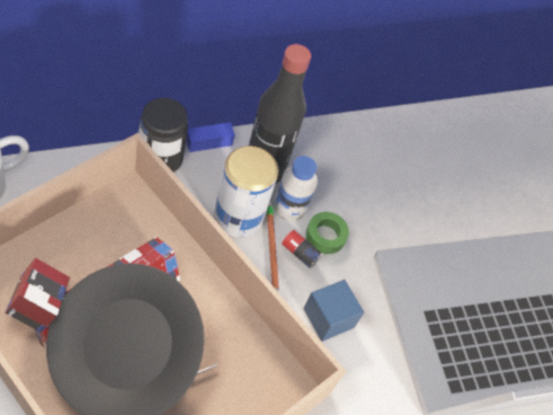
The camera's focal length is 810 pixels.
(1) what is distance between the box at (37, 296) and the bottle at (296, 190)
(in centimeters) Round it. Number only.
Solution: 35
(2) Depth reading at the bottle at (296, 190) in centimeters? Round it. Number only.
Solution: 104
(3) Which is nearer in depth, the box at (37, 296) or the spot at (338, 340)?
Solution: box at (37, 296)
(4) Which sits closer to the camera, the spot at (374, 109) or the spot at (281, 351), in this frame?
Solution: spot at (281, 351)
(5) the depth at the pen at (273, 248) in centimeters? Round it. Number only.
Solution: 106
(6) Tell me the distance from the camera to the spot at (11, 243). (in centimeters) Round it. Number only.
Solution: 101
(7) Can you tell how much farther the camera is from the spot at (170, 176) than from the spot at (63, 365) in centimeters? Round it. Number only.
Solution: 13
